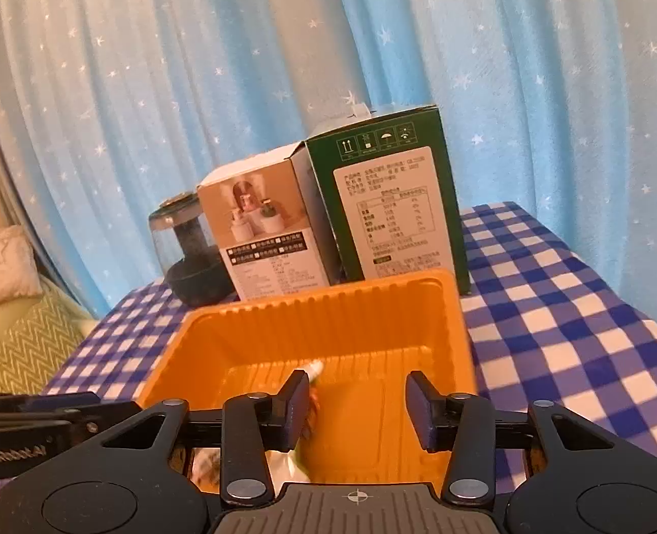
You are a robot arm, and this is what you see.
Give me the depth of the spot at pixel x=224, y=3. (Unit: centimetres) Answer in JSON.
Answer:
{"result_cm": 61.6}
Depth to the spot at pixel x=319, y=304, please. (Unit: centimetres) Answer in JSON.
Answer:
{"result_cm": 34.6}
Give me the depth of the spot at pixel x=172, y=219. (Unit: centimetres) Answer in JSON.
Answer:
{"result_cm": 53.1}
